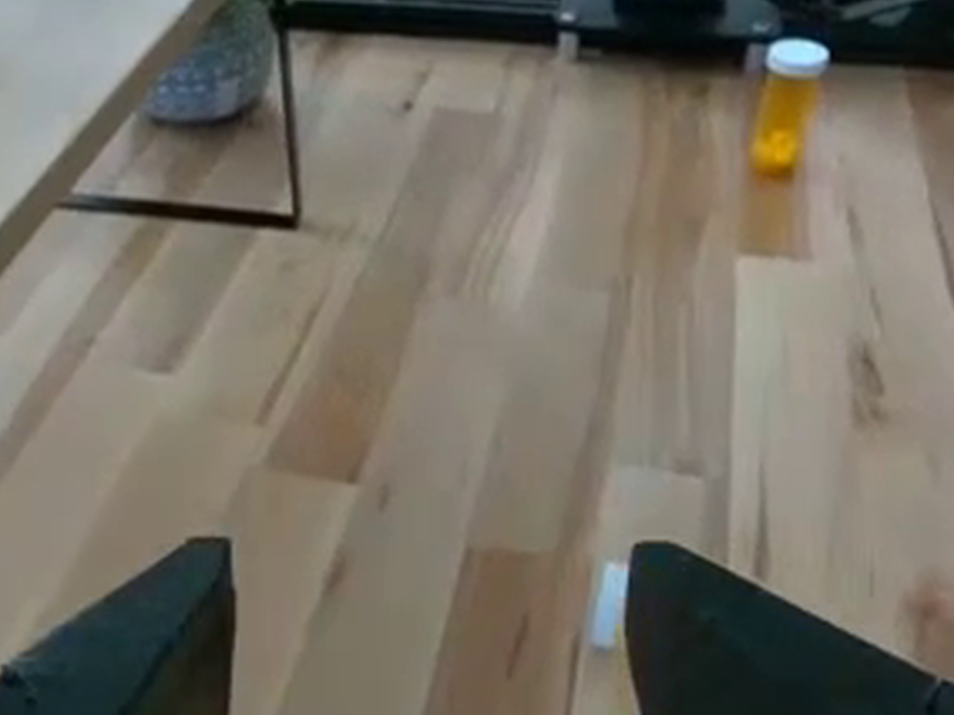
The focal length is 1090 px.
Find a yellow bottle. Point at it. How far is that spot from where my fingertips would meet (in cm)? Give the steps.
Where the fingertips would meet: at (454, 595), depth ≈ 11.0 cm
Yellow bottle: at (797, 58), depth ≈ 50.7 cm
Forward = object depth - fingertip depth = 50.7 - 11.0 = 39.7 cm
Right of the fingertips ≈ 19.8 cm
Down from the fingertips ≈ -18.1 cm
Straight-line distance = sqrt(forward^2 + right^2 + down^2) = sqrt(39.7^2 + 19.8^2 + (-18.1)^2) = 47.9 cm
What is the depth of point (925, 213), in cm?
51.0
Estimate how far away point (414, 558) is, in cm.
37.8
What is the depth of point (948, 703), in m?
0.072
